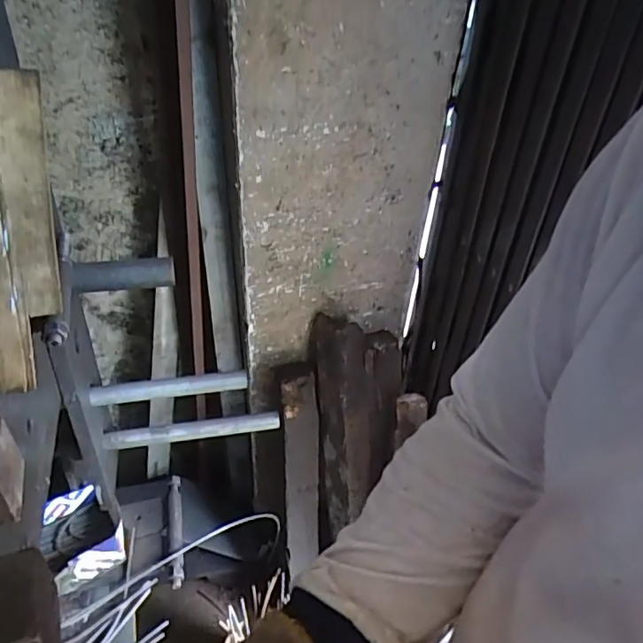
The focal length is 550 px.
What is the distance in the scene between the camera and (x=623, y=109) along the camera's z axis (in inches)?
19.79

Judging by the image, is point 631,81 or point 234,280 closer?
point 631,81

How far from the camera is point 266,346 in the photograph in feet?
3.28

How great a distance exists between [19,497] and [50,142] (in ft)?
2.08

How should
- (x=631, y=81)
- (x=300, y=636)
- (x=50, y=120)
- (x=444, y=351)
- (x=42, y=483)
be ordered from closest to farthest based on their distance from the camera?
(x=300, y=636) → (x=631, y=81) → (x=42, y=483) → (x=50, y=120) → (x=444, y=351)

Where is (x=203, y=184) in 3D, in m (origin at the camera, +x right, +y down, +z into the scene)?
(-0.181, -0.210, 0.841)

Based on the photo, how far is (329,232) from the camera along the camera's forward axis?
0.88 meters

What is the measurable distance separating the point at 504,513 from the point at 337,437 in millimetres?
673

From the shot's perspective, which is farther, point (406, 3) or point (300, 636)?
point (406, 3)

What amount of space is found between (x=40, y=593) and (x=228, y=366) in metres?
0.78

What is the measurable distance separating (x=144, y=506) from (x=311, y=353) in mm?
400

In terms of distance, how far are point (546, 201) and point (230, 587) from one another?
1.10 m

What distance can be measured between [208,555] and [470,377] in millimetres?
986

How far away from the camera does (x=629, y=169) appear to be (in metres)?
0.23

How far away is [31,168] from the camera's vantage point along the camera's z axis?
42.5cm

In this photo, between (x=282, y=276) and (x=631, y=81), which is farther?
(x=282, y=276)

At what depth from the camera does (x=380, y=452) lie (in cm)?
106.1

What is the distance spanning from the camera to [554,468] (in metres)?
0.27

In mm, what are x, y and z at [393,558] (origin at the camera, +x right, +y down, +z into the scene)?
(45, 146, 339)

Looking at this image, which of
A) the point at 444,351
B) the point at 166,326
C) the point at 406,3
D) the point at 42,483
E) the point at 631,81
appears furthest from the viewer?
the point at 166,326

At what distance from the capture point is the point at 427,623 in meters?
0.33

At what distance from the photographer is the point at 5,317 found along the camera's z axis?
0.42 metres

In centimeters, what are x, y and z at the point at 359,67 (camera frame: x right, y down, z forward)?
(5.0, -33.5, 72.5)
